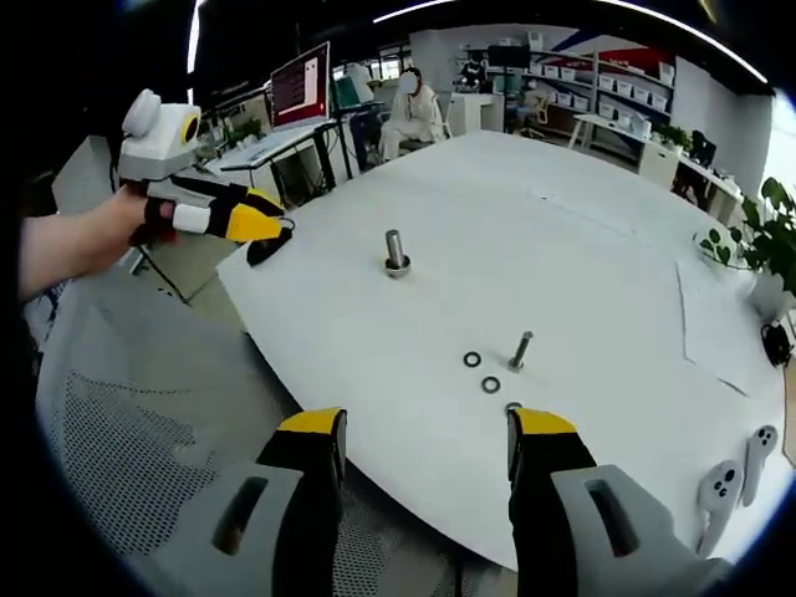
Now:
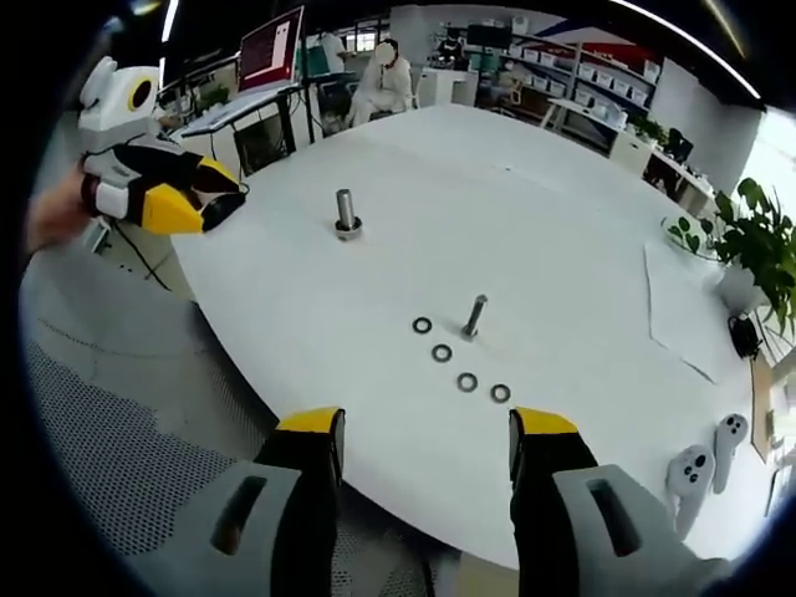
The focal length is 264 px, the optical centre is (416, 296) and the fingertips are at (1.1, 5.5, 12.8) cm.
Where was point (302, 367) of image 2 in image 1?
[356, 397]
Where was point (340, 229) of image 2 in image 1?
[389, 267]
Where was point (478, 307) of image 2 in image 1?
[524, 342]
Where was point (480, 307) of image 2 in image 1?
[526, 343]
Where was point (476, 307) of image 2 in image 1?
[523, 342]
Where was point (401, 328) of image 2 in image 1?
[451, 363]
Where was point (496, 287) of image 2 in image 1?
[538, 319]
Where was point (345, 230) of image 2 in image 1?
[394, 268]
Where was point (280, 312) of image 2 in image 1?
[334, 346]
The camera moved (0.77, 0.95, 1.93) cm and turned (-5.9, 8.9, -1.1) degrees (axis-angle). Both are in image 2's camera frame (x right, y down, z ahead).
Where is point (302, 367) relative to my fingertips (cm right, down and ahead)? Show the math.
Same point in image 1: (356, 397)
Lens distortion: too large to triangulate
Depth ≈ 22.8 cm
Right of the camera ≈ -10.8 cm
Down from the camera ≈ 6.8 cm
From the fingertips = (right, down, depth) − fingertips = (-10.8, 6.8, 22.8) − (1.1, 5.5, 12.8) = (-11.9, 1.3, 10.0) cm
Between the fingers? no
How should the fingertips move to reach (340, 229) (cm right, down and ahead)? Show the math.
Same point in image 1: (389, 267)
Lens distortion: small
Corrected for the turn = (389, 267) rotated by (5.9, -8.9, 1.1) degrees = (347, 237)
Shift in y = 237 − 229 = 8 px, too small to triangulate
Depth ≈ 32.7 cm
Right of the camera ≈ -10.0 cm
Down from the camera ≈ -8.8 cm
From the fingertips = (right, down, depth) − fingertips = (-10.0, -8.8, 32.7) − (1.1, 5.5, 12.8) = (-11.1, -14.3, 19.9) cm
Between the fingers? no
